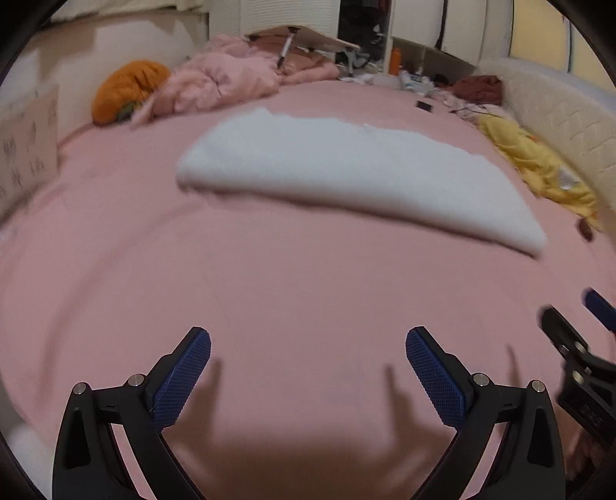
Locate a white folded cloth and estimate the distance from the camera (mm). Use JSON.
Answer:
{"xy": [347, 169], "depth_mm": 234}

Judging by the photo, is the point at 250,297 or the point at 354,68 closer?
the point at 250,297

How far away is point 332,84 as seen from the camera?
93.7cm

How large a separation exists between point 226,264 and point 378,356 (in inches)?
5.16

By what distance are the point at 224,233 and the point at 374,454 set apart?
0.673ft

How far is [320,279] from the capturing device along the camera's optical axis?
17.7cm

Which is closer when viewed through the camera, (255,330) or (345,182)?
(255,330)

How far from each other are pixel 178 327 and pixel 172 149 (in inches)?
13.72

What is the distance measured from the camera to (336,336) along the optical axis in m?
0.148

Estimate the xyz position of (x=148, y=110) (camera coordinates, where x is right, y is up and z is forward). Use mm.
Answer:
(-443, 426, 450)

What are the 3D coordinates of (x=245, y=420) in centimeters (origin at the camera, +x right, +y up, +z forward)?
(-3.4, -8.9, 10.9)

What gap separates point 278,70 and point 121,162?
2.601ft

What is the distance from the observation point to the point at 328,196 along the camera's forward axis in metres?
0.231

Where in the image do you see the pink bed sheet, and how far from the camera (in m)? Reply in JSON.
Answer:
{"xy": [270, 292], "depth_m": 0.166}

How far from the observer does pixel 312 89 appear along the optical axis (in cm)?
76.7

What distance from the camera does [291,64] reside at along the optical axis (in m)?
0.804

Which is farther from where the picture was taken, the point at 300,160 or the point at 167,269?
the point at 300,160

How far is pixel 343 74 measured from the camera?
1.101m

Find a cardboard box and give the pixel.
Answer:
(27, 142)

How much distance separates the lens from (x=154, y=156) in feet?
1.051
